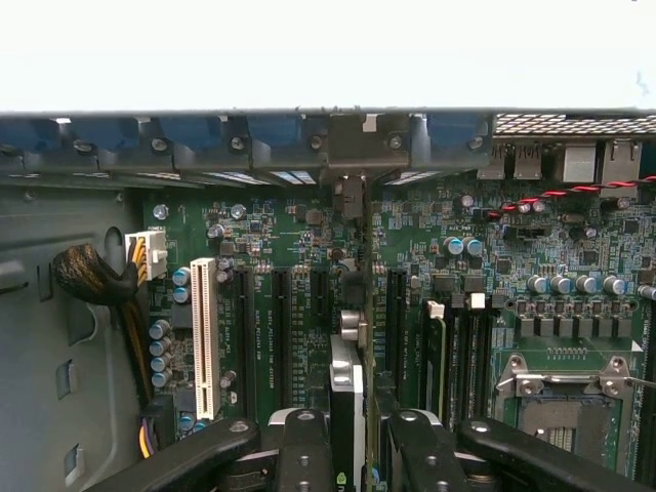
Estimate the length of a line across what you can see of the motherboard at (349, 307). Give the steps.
Actual size ≈ 27.4 cm
Endpoints: (148, 290), (648, 333)
Size in the image = √((648 - 148)² + (333 - 290)²) = 502 px
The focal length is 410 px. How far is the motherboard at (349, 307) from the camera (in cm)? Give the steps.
Depth = focal length · actual size / size in the image = 410 · 27.4 / 502 = 22.4 cm
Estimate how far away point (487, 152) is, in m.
0.106
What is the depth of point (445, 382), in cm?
22.1
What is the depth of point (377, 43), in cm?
6.2
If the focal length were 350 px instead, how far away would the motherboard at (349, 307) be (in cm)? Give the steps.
Depth = focal length · actual size / size in the image = 350 · 27.4 / 502 = 19.1 cm
